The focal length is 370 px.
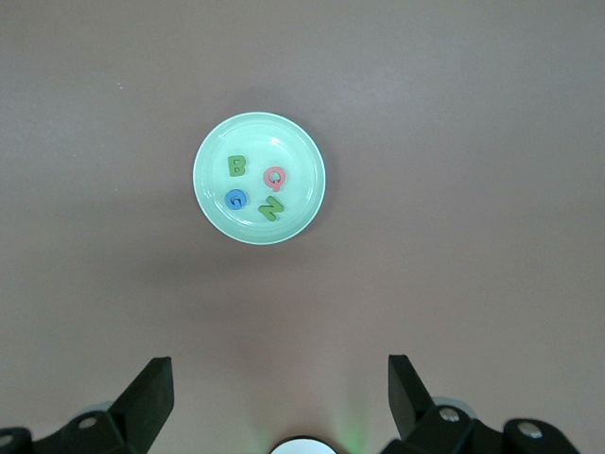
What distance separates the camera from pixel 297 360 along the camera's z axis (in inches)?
25.61

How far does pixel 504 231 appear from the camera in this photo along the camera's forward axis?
1.936ft

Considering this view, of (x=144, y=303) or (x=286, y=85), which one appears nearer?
(x=286, y=85)

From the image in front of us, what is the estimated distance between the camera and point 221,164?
1.837 feet

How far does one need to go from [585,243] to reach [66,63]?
85.4cm

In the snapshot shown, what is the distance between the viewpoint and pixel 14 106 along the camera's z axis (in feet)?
1.782

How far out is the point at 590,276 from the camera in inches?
24.00

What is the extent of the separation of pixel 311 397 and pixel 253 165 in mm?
432

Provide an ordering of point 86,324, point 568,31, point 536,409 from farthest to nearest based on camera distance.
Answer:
1. point 536,409
2. point 86,324
3. point 568,31

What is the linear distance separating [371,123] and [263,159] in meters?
0.172

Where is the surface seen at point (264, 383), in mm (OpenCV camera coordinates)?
(-73, 282, 662)

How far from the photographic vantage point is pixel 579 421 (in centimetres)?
68.2

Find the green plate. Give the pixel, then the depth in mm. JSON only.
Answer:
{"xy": [210, 203], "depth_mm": 565}

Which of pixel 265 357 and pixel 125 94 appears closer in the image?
pixel 125 94

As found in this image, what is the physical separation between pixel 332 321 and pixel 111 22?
0.568 meters

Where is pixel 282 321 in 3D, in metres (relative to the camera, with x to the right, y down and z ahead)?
(-0.039, 0.160, 0.631)

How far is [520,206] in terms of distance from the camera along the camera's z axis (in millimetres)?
580

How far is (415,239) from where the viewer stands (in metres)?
0.594
